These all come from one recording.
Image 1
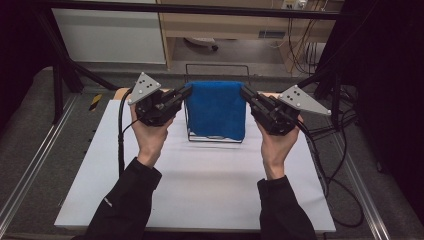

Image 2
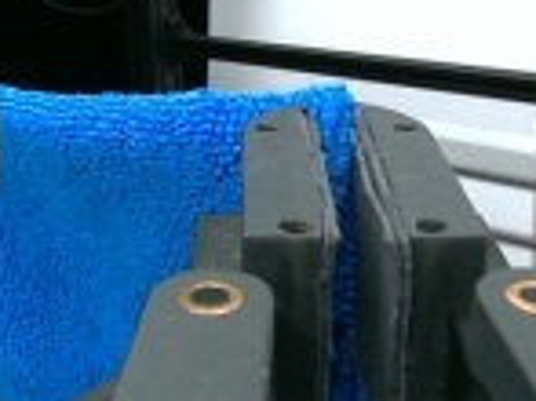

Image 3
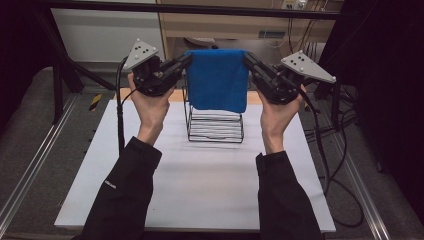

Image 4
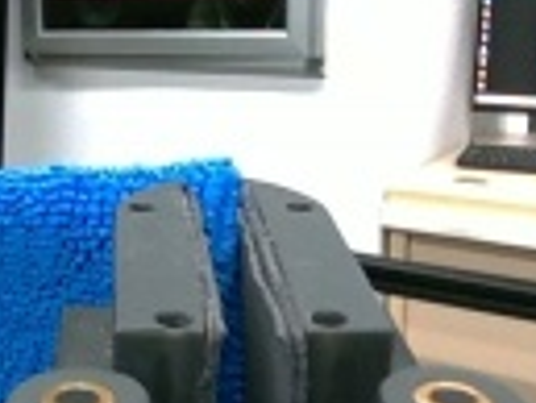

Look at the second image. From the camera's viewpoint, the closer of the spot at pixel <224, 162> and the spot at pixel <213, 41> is the spot at pixel <224, 162>.
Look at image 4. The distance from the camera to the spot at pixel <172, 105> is 161cm.
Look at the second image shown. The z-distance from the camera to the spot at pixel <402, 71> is 125cm.
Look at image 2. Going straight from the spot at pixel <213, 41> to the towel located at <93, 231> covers 136cm.
